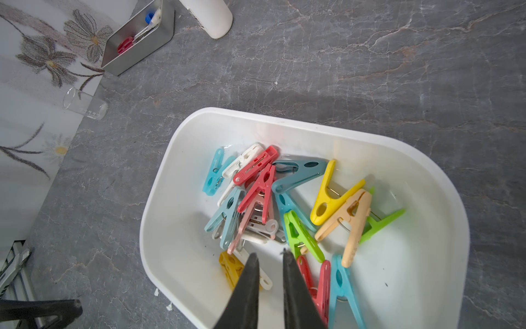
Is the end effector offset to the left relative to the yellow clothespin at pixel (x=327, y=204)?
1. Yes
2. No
1
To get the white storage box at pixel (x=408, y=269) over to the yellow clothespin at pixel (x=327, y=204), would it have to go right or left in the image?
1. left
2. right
1
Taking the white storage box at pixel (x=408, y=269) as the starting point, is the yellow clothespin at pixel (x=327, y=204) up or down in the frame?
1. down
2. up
2
